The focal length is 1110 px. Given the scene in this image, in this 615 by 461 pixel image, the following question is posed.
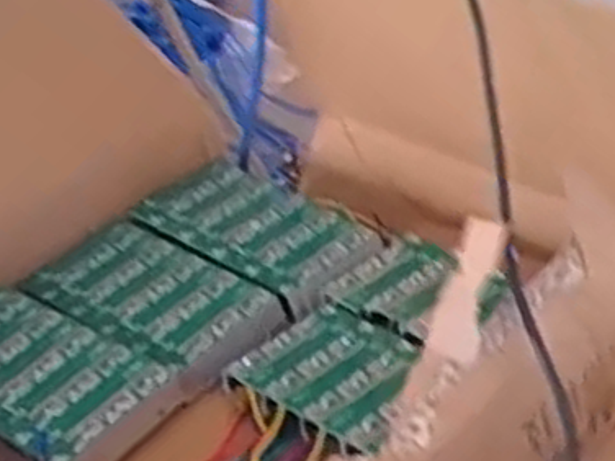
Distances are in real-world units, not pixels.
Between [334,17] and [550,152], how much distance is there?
0.249 m

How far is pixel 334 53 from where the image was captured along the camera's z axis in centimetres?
82.9

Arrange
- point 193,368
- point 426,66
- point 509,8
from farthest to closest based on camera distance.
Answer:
point 426,66
point 193,368
point 509,8

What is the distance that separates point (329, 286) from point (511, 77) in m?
0.182

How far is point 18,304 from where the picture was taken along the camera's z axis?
0.708 metres

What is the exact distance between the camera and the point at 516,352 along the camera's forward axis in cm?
51.2

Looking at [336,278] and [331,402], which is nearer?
[331,402]

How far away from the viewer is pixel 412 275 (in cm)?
68.6

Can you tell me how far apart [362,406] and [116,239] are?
0.243 m

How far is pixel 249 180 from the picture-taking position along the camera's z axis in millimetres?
791

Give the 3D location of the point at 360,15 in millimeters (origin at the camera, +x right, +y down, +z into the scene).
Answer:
(39, -153, 801)

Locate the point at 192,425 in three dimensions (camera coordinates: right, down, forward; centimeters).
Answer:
(-6.4, 10.9, 63.4)

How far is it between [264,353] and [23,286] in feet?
0.606

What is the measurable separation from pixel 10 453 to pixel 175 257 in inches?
6.54

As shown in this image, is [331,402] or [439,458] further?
[331,402]

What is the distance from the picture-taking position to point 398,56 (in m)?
0.835

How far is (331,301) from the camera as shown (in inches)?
26.50

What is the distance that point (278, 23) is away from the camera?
0.798 meters

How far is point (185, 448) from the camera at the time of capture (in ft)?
2.061

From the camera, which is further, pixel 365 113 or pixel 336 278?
pixel 365 113

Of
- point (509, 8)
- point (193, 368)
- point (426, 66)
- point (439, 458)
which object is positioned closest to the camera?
point (439, 458)

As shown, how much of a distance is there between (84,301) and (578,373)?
318 millimetres

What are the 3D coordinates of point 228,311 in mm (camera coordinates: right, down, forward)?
(-46, 48, 674)
